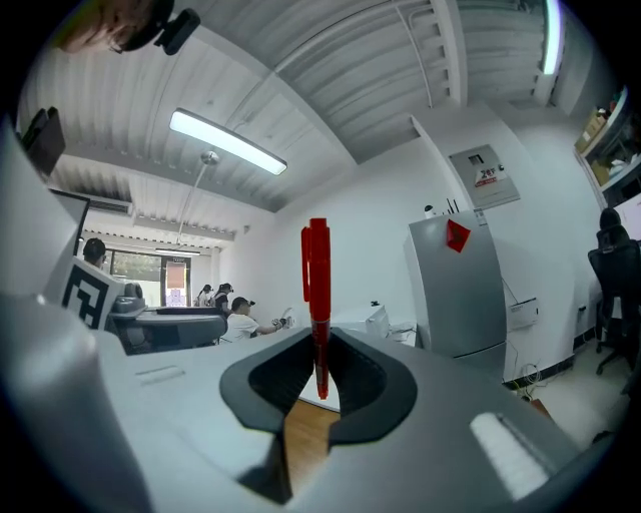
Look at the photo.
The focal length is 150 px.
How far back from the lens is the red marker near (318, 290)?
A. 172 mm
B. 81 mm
B.

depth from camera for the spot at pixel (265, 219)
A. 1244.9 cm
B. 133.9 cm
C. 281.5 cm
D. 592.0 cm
C.

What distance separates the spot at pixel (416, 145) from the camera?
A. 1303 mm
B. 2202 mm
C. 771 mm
A.

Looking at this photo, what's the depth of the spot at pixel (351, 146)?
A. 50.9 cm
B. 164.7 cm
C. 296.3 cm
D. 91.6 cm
B.

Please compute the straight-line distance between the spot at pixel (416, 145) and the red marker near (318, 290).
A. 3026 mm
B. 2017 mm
B.

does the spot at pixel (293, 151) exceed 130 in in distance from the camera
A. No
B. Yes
A.

